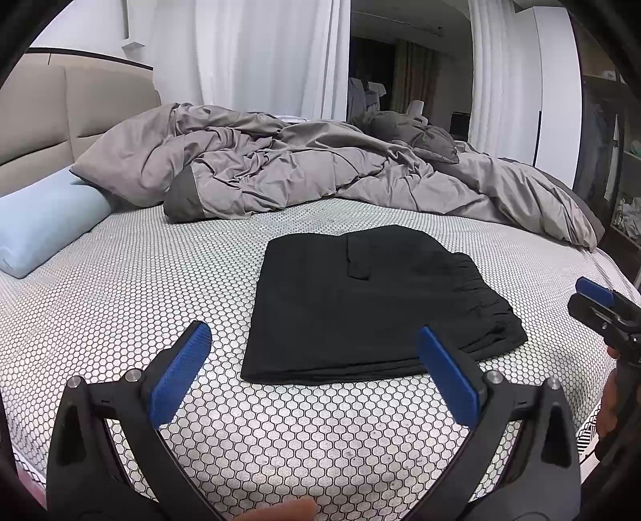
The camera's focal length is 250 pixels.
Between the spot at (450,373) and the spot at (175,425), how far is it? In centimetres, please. 24.7
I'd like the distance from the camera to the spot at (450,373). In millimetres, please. 78
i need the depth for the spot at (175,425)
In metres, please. 0.177
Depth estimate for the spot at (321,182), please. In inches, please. 30.6
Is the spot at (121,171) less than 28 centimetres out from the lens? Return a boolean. false
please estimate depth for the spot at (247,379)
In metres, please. 0.240
